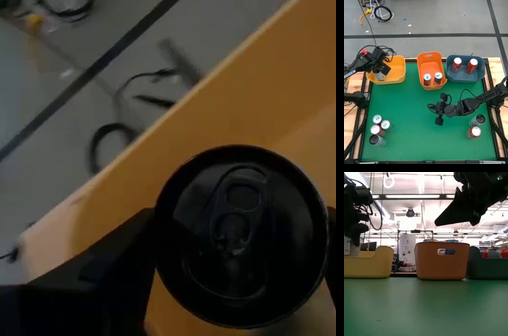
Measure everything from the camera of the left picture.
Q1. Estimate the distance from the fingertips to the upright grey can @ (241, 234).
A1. Distance from the fingertips to the upright grey can @ (241, 234): 0.7 inches.

